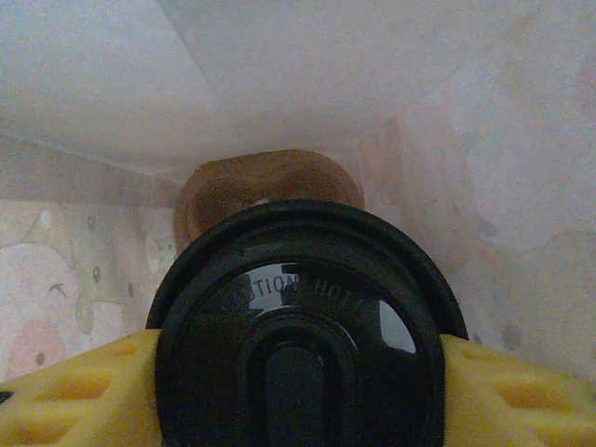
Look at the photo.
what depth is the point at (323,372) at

The camera is 7.4 cm from the point at (323,372).

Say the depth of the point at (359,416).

I'd estimate 7.5 cm.

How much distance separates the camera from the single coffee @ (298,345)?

Depth: 7.4 cm.

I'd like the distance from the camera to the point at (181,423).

Looks like 7.5 cm.

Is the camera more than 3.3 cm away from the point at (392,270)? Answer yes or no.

Yes

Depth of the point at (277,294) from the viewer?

About 7.6 cm from the camera.

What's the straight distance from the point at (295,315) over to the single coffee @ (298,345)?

Somewhere around 0.6 cm.

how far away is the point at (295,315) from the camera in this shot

It's about 7.5 cm away.

